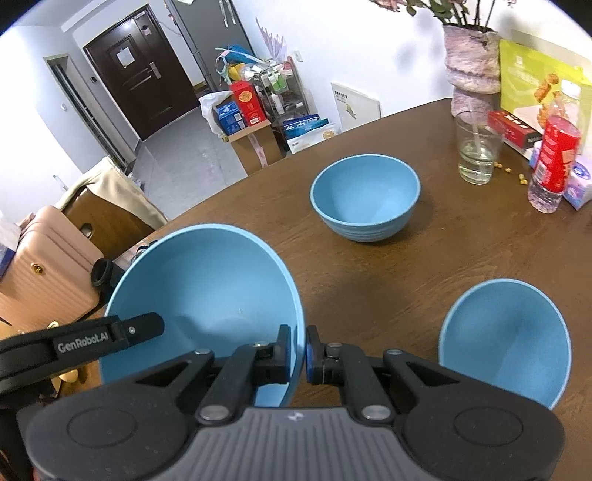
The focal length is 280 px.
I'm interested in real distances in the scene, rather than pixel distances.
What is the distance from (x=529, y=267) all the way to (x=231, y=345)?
0.383 metres

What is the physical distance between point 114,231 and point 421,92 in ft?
3.387

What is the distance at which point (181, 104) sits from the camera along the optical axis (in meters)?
3.697

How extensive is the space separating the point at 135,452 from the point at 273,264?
0.117 meters

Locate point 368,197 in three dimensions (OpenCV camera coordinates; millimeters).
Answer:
(111, -108, 413)

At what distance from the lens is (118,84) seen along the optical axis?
9.756ft

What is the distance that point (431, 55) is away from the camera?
54.3cm

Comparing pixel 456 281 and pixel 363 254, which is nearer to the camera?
pixel 456 281

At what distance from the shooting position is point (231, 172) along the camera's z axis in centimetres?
210.5

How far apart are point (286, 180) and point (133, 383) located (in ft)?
1.672

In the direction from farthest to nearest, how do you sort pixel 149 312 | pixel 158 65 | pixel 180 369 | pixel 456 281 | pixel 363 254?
1. pixel 158 65
2. pixel 363 254
3. pixel 456 281
4. pixel 149 312
5. pixel 180 369

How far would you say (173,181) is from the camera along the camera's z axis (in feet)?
7.915

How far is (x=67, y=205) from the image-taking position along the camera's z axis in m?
0.560

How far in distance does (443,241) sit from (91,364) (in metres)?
0.668

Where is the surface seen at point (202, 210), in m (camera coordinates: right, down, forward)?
(-0.205, -0.120, 0.561)

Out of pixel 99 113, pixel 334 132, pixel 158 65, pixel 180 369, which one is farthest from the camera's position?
pixel 158 65

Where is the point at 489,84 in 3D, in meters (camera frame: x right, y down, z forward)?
(0.395, -0.374, 0.366)

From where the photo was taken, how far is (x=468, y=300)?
221 millimetres

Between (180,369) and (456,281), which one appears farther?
(456,281)

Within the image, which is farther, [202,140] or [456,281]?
[202,140]

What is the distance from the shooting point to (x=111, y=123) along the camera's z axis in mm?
2937

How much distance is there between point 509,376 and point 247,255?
29.5cm

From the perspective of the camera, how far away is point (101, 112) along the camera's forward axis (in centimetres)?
271.5
